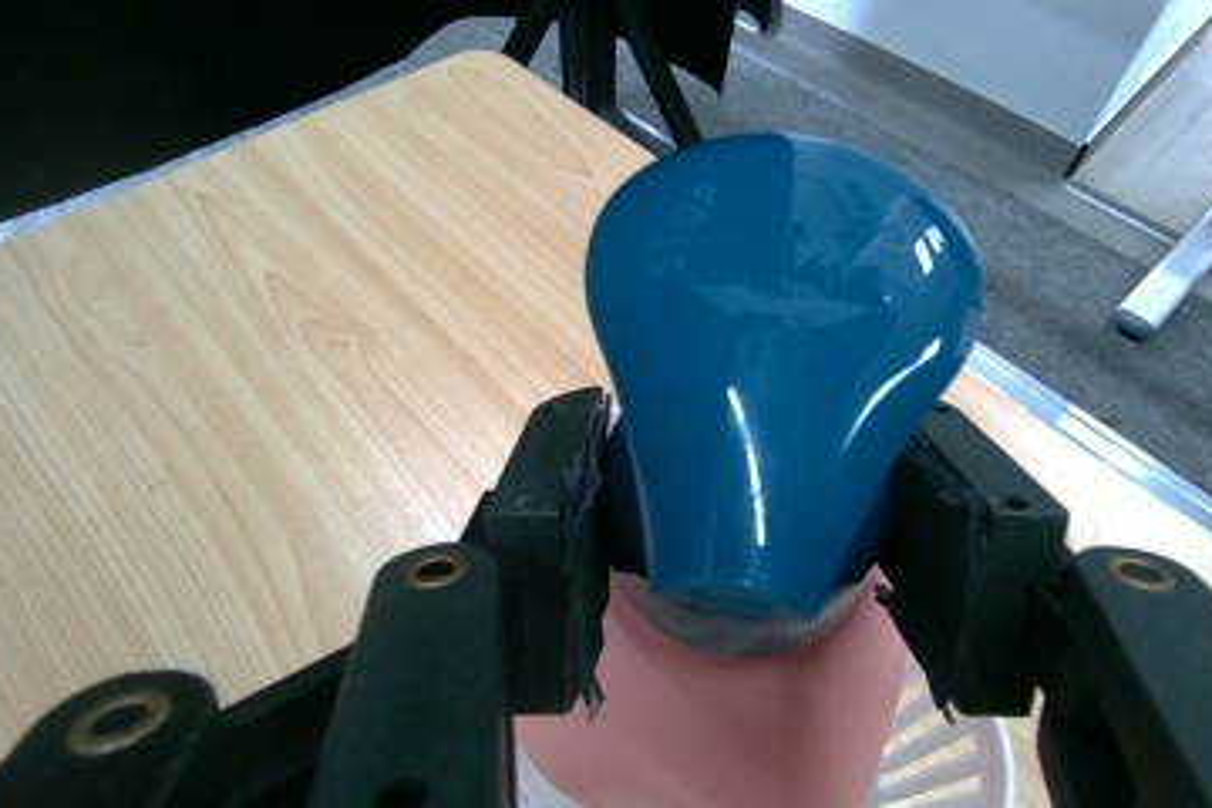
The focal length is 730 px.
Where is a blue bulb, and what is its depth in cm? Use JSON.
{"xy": [782, 382], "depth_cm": 7.2}
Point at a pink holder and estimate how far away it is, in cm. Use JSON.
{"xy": [722, 715], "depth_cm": 8.7}
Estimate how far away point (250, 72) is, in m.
1.030
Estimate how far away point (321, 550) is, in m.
0.272
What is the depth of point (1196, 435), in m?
1.086
